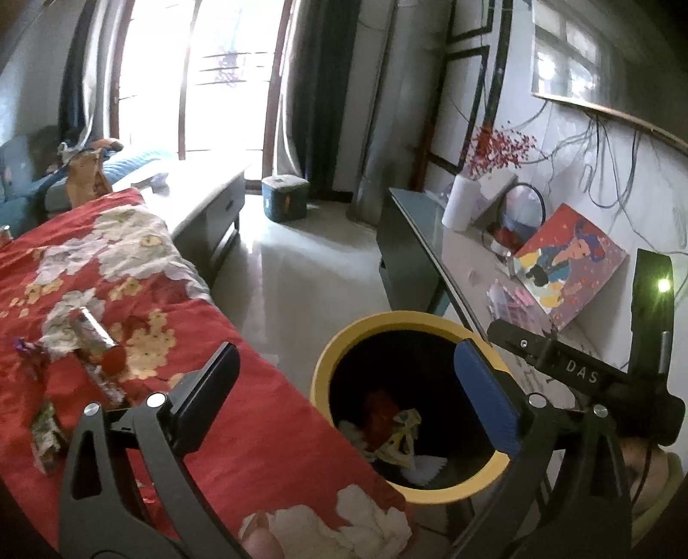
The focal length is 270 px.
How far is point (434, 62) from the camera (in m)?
1.231
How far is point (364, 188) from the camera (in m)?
1.719
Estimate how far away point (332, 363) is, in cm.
29.6
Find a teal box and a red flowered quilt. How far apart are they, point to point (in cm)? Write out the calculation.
Teal box: at (286, 198), depth ≈ 159.9 cm
Red flowered quilt: at (258, 430), depth ≈ 15.5 cm
Gap in the image plane ≈ 66.0 cm
Depth gap = 159.9 − 15.5 = 144.4 cm
Total distance = √(gap in the image plane² + depth gap²) = √(66.0² + 144.4²) = 158.8 cm
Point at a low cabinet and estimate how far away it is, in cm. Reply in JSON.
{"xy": [215, 202], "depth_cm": 96.6}
